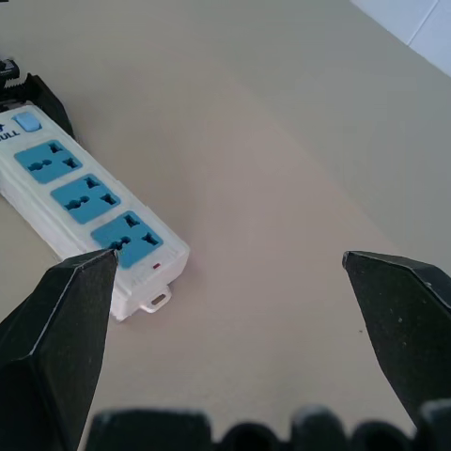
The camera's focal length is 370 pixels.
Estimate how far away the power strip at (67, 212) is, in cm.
23.9
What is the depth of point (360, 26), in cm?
51.4
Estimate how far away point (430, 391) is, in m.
0.069
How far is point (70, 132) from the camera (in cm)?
27.6
